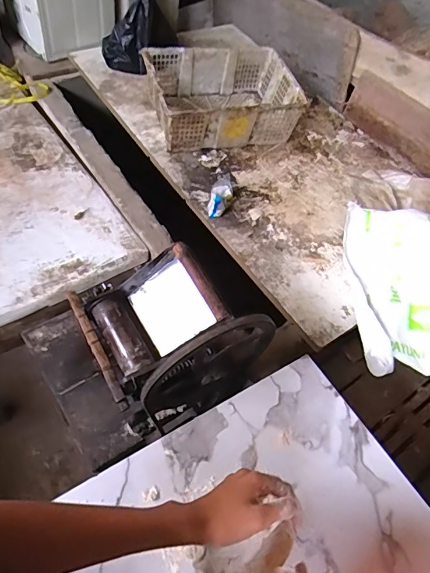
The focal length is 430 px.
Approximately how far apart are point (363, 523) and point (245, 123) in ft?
3.725

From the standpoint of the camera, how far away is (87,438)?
0.867 metres

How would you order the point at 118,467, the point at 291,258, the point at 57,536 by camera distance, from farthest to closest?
the point at 291,258
the point at 118,467
the point at 57,536

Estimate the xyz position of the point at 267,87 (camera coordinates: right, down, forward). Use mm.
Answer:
(188, -720, 1558)

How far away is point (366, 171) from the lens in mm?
1404

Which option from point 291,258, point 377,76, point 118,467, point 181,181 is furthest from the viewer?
point 377,76

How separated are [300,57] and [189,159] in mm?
724

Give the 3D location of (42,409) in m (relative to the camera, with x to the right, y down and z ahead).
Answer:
(-0.575, 0.410, 1.443)

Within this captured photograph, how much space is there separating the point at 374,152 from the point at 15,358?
4.759ft

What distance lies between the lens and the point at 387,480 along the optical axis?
670 mm

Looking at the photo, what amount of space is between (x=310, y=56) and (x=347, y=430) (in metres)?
1.470

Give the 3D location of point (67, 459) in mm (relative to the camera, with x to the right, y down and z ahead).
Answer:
(-474, 556, 1386)

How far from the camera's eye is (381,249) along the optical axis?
3.594 ft

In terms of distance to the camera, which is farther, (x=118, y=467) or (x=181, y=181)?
(x=181, y=181)

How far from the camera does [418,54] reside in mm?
1364

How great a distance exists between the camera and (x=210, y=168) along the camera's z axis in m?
1.369

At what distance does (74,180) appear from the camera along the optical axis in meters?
1.295

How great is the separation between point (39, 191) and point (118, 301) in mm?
623

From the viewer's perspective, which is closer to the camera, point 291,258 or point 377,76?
point 291,258

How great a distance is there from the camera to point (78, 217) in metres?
1.211

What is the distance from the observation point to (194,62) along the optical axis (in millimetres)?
1467

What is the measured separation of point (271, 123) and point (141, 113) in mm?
441

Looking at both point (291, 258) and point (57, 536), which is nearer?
point (57, 536)
